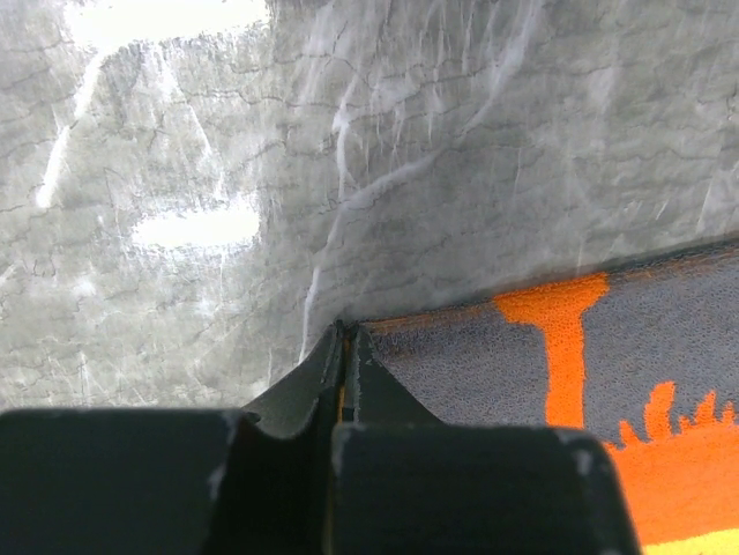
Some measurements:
**For this image, determine the depth of point (281, 97). No need to be exact.**
5 inches

**For this image, determine the depth of point (331, 370). No need to be exact.**
4 inches

**For this image, determine the depth of point (424, 368). No need to be exact.**
6 inches

**For this image, determine the depth of point (196, 249). No need to be exact.**
5 inches

